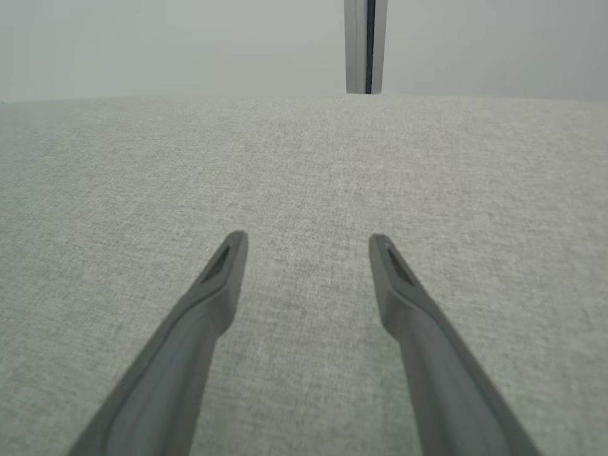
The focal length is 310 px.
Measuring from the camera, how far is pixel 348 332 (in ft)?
0.351

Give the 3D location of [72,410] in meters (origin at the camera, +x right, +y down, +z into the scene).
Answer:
(-0.076, 0.060, 0.100)

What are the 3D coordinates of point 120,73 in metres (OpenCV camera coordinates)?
(-0.399, -0.336, 0.665)

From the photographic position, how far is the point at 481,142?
0.190 meters

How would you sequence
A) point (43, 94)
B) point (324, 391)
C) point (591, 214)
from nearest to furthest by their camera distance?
point (324, 391) < point (591, 214) < point (43, 94)

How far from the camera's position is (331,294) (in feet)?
0.388

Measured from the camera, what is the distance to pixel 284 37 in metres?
0.522

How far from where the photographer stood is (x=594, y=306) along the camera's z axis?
4.08 inches

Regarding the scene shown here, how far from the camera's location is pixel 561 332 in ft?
0.324

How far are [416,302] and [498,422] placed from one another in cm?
3.0

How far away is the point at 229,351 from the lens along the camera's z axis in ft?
0.351

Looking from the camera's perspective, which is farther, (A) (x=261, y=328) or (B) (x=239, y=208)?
(B) (x=239, y=208)

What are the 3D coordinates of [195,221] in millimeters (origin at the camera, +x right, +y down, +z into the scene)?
(-54, -3, 157)

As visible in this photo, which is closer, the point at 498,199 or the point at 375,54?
the point at 498,199

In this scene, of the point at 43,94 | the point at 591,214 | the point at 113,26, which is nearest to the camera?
the point at 591,214

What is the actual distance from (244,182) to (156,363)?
4.98 inches

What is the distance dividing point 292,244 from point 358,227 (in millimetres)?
31

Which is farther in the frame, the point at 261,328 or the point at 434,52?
the point at 434,52

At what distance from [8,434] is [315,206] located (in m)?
0.142

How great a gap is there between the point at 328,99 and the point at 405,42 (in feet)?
1.008

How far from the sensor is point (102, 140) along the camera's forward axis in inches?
9.63

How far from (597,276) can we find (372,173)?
0.108 metres

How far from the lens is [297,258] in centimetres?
13.2
